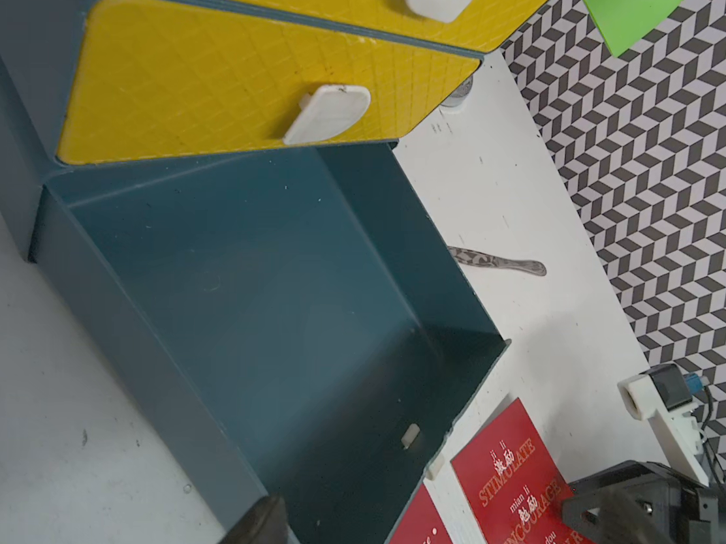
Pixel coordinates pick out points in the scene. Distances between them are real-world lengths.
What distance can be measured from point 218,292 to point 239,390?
0.172 feet

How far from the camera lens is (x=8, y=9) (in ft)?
0.44

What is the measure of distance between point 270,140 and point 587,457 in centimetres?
43.3

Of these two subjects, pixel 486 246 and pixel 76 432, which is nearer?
pixel 76 432

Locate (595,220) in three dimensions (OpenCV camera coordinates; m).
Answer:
(0.402, -0.083, 0.714)

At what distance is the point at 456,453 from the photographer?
13.17 inches

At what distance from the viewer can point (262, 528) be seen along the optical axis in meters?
0.08

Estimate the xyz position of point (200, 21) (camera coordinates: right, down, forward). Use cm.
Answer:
(-4.4, -6.4, 12.1)

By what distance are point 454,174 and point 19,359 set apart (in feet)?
1.28

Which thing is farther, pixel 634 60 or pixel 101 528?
pixel 634 60

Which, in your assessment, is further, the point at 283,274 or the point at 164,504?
the point at 283,274

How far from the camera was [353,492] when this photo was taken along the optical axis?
26.0 centimetres

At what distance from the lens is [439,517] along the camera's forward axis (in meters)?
0.31

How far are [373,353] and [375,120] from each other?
15.4 centimetres

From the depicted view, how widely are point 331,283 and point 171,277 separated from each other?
10.6 cm

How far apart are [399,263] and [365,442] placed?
0.397 feet

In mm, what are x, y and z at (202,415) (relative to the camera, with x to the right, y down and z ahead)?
(-61, 52, 181)

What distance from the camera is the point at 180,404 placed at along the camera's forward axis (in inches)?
7.47

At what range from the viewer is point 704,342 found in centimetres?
64.1

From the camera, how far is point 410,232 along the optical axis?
31.6cm

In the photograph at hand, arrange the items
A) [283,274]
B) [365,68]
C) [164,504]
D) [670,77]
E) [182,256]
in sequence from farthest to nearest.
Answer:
[670,77] → [283,274] → [182,256] → [164,504] → [365,68]

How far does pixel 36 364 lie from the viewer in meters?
0.20

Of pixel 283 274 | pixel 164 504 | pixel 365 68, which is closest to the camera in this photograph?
pixel 365 68
